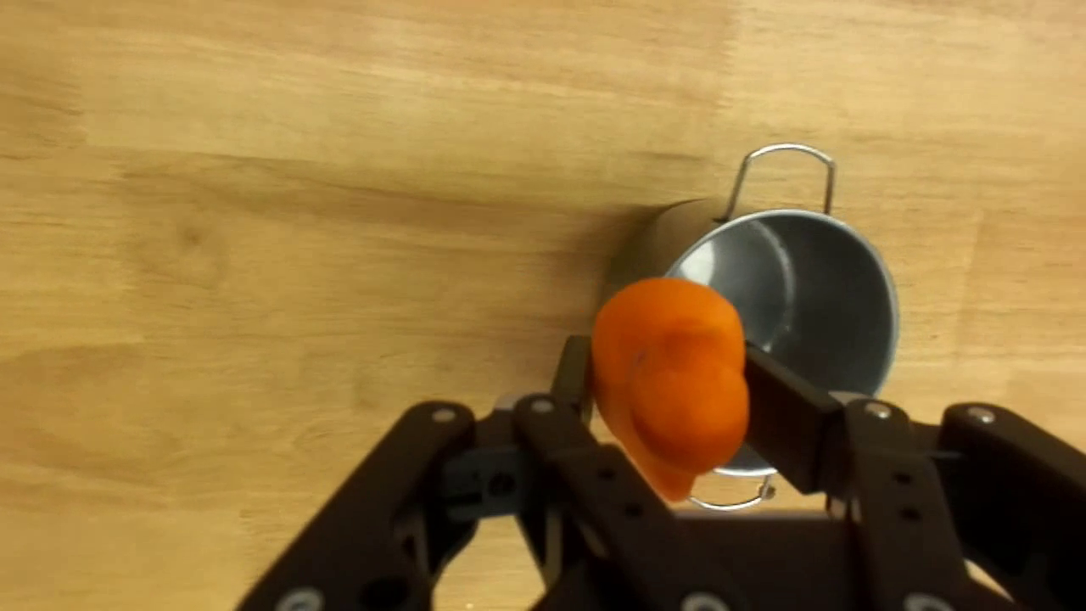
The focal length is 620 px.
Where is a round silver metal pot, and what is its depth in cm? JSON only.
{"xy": [797, 270], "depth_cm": 26.5}
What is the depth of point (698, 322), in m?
0.136
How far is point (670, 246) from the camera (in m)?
0.217
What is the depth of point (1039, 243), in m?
0.291
